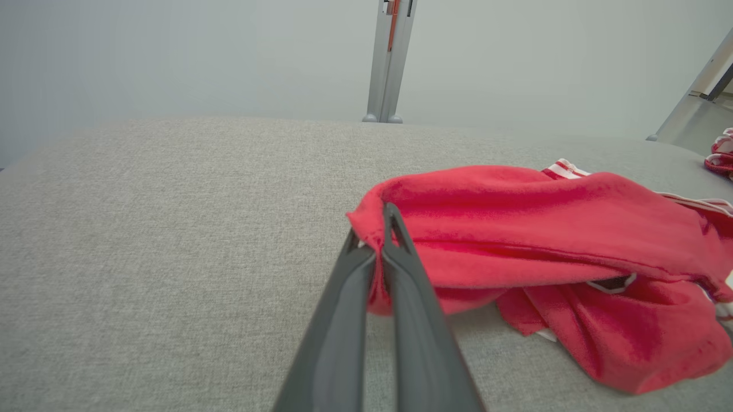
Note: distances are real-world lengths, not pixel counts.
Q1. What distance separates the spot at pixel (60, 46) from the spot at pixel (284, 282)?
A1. 74.7 cm

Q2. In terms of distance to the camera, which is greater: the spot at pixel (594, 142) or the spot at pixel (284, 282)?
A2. the spot at pixel (594, 142)

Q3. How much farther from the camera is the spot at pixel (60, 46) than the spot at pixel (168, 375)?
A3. 38.6 cm

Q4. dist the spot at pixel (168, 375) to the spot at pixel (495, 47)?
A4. 79.5 cm

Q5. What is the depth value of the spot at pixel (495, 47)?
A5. 65.8 cm

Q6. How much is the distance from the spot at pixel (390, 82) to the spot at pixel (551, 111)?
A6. 48.9 cm

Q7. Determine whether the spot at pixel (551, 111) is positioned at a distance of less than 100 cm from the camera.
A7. yes

